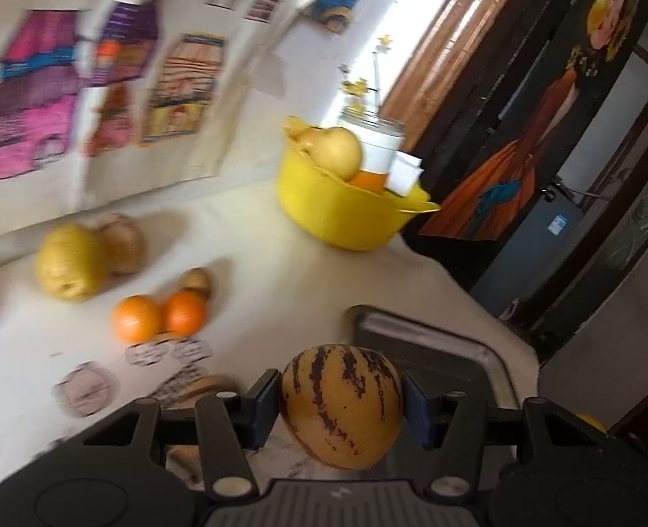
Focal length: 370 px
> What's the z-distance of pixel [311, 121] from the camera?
51.4cm
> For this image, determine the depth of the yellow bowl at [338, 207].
40.0cm
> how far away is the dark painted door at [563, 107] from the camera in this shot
87.5cm
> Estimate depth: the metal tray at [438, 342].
38.5cm
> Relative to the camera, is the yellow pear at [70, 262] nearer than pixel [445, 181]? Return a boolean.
true
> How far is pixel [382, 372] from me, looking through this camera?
12.5cm
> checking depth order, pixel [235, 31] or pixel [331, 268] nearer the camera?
pixel [235, 31]
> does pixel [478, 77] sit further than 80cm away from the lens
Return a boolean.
false
